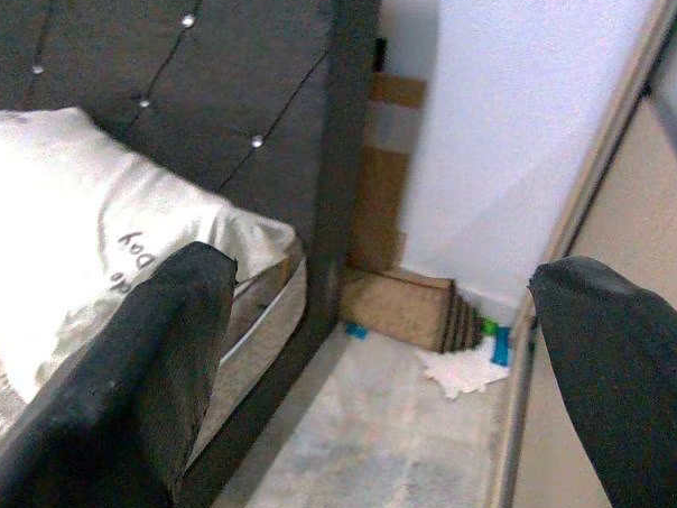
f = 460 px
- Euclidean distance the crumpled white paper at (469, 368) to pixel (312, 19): 81.9 centimetres
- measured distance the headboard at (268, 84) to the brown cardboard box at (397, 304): 62.8 centimetres
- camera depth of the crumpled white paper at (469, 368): 107.6 centimetres
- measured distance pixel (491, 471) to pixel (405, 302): 41.9 centimetres
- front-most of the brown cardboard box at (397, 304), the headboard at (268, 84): The headboard
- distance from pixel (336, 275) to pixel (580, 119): 60.6 centimetres
